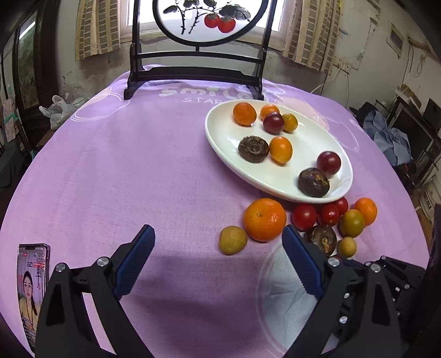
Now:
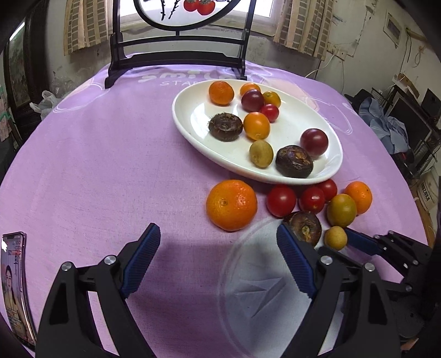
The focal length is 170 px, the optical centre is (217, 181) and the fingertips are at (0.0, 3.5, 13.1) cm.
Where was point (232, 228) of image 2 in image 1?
[265, 240]
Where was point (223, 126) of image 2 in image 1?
[253, 149]
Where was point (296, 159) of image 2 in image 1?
[316, 180]
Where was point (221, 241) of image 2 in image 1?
[257, 252]
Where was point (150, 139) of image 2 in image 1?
[182, 157]
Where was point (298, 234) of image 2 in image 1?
[319, 244]
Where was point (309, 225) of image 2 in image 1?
[327, 236]
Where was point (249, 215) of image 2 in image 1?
[279, 229]
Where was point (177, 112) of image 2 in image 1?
[210, 133]
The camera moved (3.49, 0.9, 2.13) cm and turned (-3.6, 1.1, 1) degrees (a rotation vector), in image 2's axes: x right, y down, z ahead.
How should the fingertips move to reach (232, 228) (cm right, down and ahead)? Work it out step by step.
In image 1: (265, 240)
Lens distortion: too large to triangulate
Depth ~ 13.5 cm
Right of the camera ~ 1.2 cm
Down from the camera ~ 3.9 cm
From the fingertips = (right, down, depth) - fingertips = (1.2, 3.9, 13.5) - (0.0, 3.5, 13.1) = (1.2, 0.4, 0.4) cm
If I closed now, would that point be between the fingertips? yes
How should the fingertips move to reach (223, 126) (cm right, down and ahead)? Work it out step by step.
In image 1: (253, 149)
Lens distortion: small
Corrected for the turn = (253, 149) rotated by (3.6, -1.1, -1) degrees = (249, 137)
Shift in x = 249 - 223 = 26 px
Pixels from centre = 249 - 217 = 32 px
Depth = (focal length * move right - pixels from centre * move ahead) / shift = (170 * 3.49 - 32 * 2.13) / 26 = (593.3 - 68.16) / 26 = 525.14 / 26 = 20.2 cm
Right of the camera ~ 0.7 cm
Down from the camera ~ -6.7 cm
From the fingertips = (right, down, depth) - fingertips = (0.7, -6.7, 20.2) - (0.0, 3.5, 13.1) = (0.7, -10.2, 7.1) cm
If I closed now, would that point be between the fingertips? no
